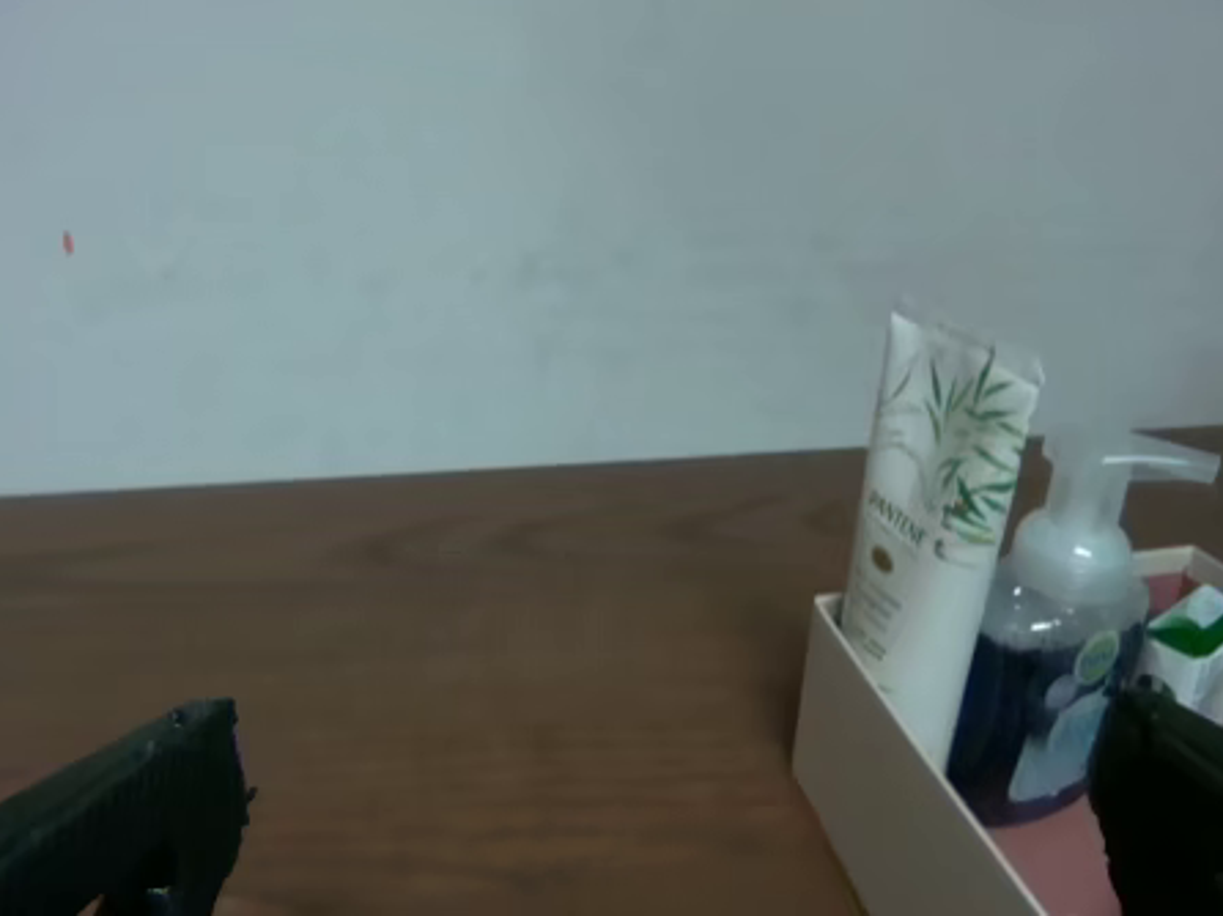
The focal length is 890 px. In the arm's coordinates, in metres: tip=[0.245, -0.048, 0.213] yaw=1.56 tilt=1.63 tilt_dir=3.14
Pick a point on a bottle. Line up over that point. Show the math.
Bottle: pixel (1068, 601)
Going straight down, the gripper lands: below the picture
Error right in the picture ~ 0.161 m
Error up in the picture ~ 0.205 m
Picture right, in the arm's axes = (cos(yaw), sin(yaw)) = (cos(1.56), sin(1.56)) = (0.011, 1.000)
Picture up, in the arm's axes = (-sin(yaw), cos(yaw)) = (-1.000, 0.011)
Move = error right * picture right + error up * picture up = 0.161 * (0.011, 1.000) + 0.205 * (-1.000, 0.011) = (-0.203, 0.163) m
Goal = tip + move = (0.245, -0.048) + (-0.203, 0.163) = (0.042, 0.115) m
Distance to move = sqrt((-0.203)**2 + 0.163**2) = 0.260 m
Lined up to begin with (within 0.02 m)? 0.260 >= 0.02, so no
